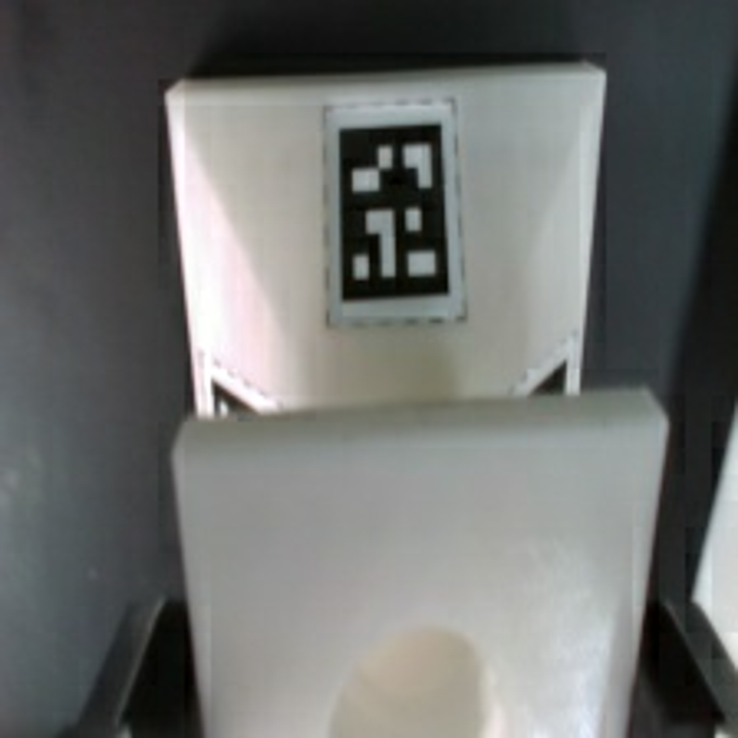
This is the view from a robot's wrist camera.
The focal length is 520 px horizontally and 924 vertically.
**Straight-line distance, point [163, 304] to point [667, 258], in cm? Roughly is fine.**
12 centimeters

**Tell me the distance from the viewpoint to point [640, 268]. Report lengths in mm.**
125 millimeters

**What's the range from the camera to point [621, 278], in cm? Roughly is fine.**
13 centimeters

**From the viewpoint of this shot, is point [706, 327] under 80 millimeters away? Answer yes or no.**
no

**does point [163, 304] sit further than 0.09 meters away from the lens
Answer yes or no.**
yes

